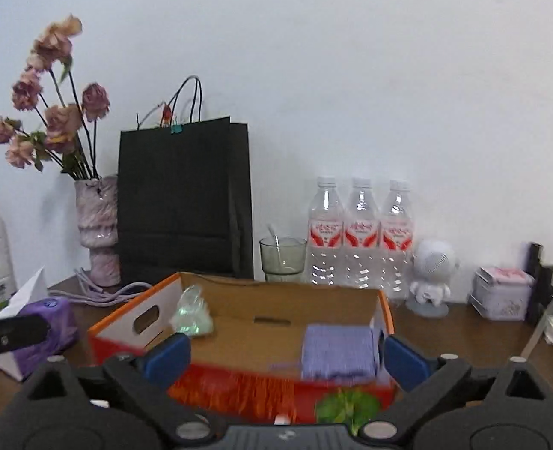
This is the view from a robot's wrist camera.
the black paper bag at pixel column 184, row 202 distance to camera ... 530 millimeters
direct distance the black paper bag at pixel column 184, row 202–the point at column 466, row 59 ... 584 millimeters
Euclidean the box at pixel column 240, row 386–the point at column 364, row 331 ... 232 millimeters
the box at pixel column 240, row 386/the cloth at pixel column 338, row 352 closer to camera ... the box
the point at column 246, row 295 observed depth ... 467 millimeters
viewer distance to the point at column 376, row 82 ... 520 millimeters
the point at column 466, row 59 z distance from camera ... 463 millimeters
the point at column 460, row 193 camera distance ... 513 millimeters
